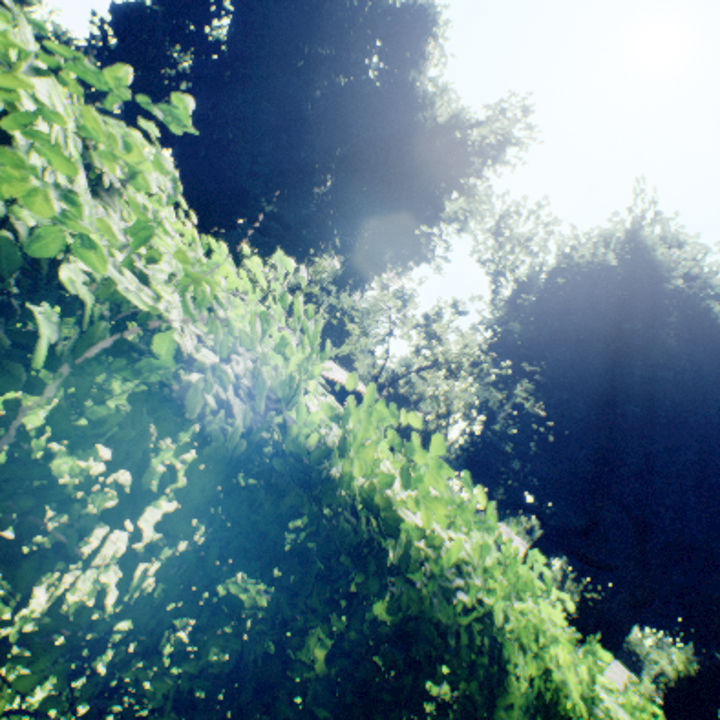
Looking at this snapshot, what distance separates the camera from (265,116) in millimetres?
37560

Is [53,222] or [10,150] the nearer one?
[10,150]

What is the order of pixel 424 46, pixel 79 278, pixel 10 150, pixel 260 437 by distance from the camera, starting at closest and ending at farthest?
pixel 10 150, pixel 79 278, pixel 260 437, pixel 424 46

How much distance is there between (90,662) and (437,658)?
53.8 inches

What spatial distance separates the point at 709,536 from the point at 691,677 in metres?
44.8

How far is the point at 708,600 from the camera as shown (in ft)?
106

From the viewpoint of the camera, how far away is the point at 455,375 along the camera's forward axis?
62013 mm

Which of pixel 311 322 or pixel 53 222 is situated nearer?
pixel 53 222

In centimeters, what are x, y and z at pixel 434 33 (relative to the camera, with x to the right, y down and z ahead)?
(453, -2029, 3483)

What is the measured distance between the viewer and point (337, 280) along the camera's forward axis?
1790 inches

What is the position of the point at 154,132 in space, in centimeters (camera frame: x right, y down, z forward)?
(-66, -74, 178)

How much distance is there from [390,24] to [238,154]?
40.4 ft

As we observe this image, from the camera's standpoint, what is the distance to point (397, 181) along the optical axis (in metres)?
32.0

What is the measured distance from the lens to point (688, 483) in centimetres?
2387

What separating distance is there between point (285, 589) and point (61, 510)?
25.9 inches

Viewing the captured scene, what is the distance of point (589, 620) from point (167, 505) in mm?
25500

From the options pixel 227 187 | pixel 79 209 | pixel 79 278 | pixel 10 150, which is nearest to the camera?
pixel 10 150

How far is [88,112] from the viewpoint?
96 cm

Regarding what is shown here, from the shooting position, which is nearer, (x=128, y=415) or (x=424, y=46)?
(x=128, y=415)

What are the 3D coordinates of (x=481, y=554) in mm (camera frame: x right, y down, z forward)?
(428, 688, 2215)

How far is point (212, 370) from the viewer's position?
1.17 metres

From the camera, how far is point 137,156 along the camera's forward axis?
1.03 meters

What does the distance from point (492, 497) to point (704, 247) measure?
37.4 metres
